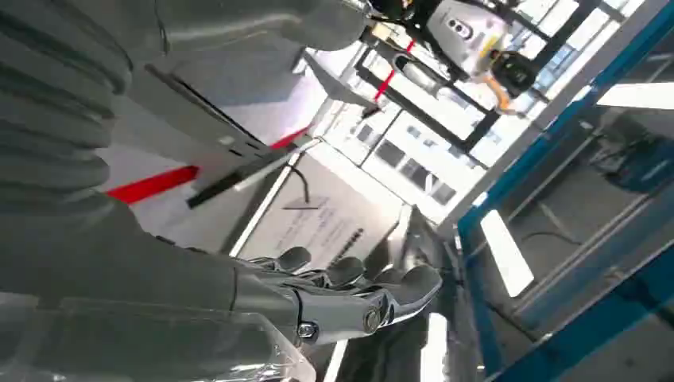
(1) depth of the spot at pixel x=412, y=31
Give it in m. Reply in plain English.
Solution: The camera is 1.78 metres from the spot at pixel x=412, y=31.
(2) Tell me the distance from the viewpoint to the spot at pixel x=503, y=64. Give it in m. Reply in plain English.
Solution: The spot at pixel x=503, y=64 sits about 1.66 metres away.
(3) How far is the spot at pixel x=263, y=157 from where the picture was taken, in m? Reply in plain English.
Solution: Roughly 1.06 metres.
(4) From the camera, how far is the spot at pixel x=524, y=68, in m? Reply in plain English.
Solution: The camera is 1.66 metres from the spot at pixel x=524, y=68.
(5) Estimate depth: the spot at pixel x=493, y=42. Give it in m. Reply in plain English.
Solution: I'd estimate 1.56 metres.
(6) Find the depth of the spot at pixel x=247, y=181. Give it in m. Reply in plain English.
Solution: Estimated at 0.98 metres.
